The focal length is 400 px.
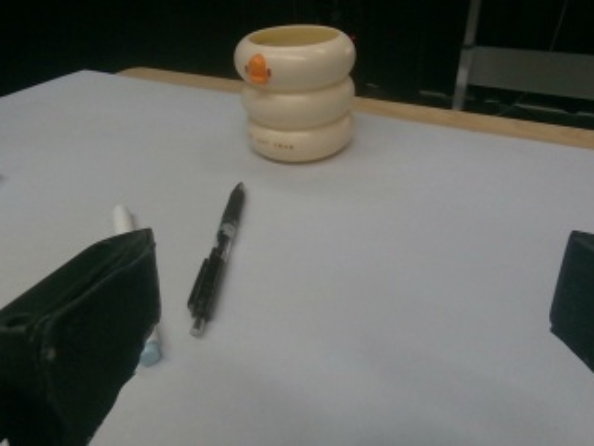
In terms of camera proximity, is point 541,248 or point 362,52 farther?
point 362,52

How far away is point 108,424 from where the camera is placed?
0.604ft

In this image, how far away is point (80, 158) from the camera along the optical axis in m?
0.400

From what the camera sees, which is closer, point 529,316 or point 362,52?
point 529,316

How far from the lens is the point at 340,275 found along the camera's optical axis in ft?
0.819

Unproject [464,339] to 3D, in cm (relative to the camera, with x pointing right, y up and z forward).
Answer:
(8.8, -6.1, 20.7)

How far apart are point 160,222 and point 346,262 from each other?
0.475 feet

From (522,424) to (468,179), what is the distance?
0.673ft

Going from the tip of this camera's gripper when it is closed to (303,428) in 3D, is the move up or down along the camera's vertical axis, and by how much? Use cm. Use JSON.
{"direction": "down", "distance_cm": 8.4}

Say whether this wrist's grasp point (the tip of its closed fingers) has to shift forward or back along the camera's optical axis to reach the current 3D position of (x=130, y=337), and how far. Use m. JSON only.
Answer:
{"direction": "back", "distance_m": 0.036}

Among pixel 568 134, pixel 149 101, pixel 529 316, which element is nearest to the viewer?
pixel 529 316

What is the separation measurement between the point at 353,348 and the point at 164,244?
153 mm

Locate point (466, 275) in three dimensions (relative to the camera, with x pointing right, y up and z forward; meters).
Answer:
(0.104, -0.032, 0.242)

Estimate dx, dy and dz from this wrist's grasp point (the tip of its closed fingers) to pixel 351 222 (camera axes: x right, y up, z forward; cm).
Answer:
(2.7, 0.7, 18.0)

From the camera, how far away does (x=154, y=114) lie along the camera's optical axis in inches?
18.97

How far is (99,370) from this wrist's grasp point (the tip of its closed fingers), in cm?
6.6

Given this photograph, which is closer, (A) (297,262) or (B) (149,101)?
(A) (297,262)

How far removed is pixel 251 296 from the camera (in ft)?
0.790

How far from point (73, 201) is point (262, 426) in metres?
0.254

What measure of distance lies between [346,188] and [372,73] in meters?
1.844

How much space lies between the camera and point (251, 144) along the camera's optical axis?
377 mm

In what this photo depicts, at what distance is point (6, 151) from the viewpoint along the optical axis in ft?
1.392

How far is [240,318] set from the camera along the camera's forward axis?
0.228m

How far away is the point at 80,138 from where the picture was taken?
43.9 centimetres

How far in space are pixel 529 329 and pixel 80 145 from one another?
431 mm

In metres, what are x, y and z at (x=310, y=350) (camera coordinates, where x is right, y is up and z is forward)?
(0.007, -0.066, 0.208)

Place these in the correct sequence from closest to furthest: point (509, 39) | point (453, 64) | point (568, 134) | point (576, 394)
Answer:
point (576, 394), point (568, 134), point (509, 39), point (453, 64)
